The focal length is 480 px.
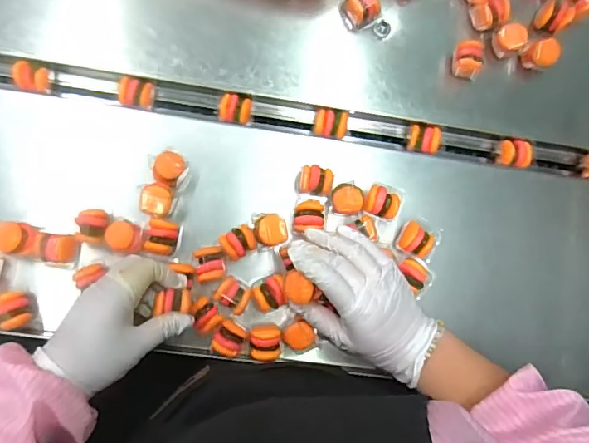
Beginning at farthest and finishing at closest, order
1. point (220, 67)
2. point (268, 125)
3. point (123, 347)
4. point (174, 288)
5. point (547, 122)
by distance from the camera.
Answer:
point (547, 122)
point (268, 125)
point (220, 67)
point (174, 288)
point (123, 347)

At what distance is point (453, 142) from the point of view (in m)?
0.555

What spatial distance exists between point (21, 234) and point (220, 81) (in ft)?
0.792

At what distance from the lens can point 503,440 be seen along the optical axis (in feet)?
1.200

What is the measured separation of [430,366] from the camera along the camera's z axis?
0.414 m

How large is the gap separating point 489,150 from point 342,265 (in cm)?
25.8

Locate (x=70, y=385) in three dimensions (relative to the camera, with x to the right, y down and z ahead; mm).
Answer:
(-158, 115, 331)

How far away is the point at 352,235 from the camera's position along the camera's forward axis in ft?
1.428

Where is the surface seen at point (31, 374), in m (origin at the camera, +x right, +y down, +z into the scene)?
(-0.178, 0.103, 0.318)

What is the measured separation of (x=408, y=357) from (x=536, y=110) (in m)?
0.589

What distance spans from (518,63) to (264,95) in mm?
285

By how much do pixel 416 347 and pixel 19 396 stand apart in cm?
30.9

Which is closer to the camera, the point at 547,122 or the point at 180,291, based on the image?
the point at 180,291

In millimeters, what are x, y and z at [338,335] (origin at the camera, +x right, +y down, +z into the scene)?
(39, 101, 427)

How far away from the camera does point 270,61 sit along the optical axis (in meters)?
0.507

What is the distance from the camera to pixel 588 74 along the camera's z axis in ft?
2.400

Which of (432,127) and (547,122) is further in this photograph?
(547,122)

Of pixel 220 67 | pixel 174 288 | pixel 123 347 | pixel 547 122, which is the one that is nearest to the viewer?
pixel 123 347

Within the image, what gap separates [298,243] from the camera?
1.405 feet

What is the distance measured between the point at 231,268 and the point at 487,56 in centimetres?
36.8

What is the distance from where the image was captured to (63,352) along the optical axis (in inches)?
13.90

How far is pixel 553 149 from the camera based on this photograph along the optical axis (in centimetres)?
58.4
